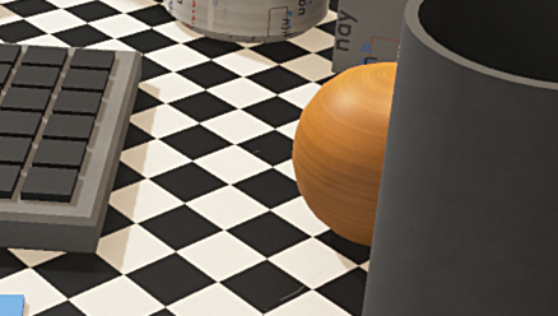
What distance separates pixel (493, 161) from the camera? Reply in plain English.
Answer: Around 9.4 in.
the camera and the mug @ (526, 219) more than 6 in apart? Reply YES or NO.
Answer: YES
Which is nearer to the camera, would you say: pixel (12, 37) or pixel (482, 18)? Reply in plain English.
Answer: The nearer one is pixel (482, 18).
Determine whether pixel (265, 3) is positioned at a distance of less than 30 in from the camera. Reply YES or NO.
Answer: YES
